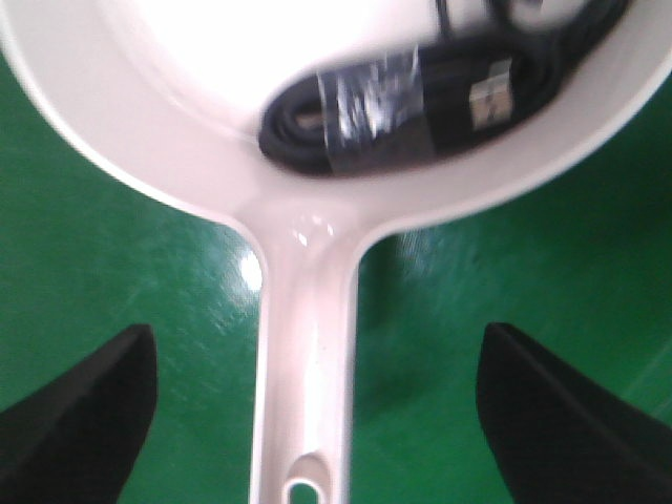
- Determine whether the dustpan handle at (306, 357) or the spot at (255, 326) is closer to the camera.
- The dustpan handle at (306, 357) is nearer the lens.
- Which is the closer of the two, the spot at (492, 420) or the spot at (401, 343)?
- Looks like the spot at (492, 420).
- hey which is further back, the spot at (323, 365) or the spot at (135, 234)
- The spot at (135, 234), by depth.
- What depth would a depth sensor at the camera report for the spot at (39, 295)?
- Its depth is about 26.7 centimeters.
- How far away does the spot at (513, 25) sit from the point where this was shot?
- Depth: 17.7 centimeters.
